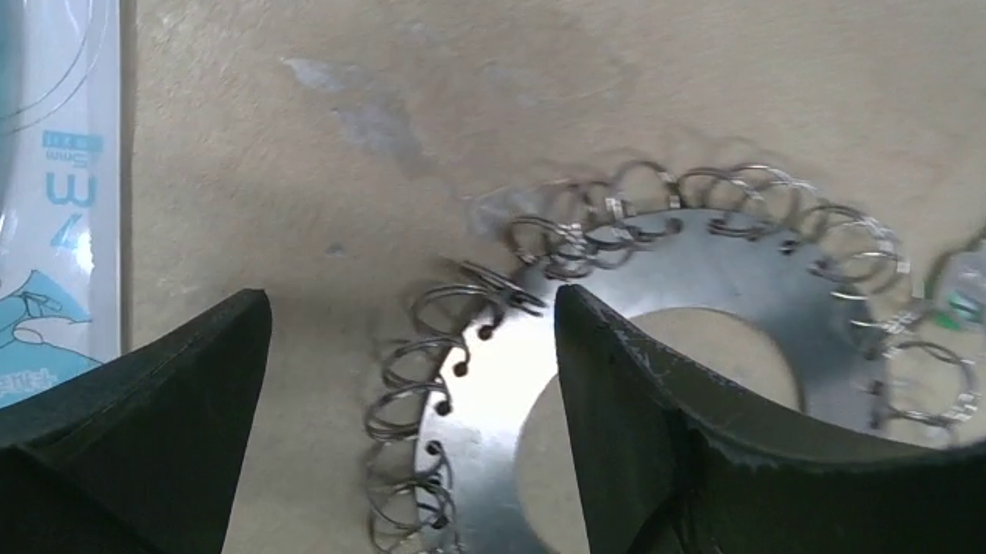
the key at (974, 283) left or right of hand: Right.
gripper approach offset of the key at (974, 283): 2.9 cm.
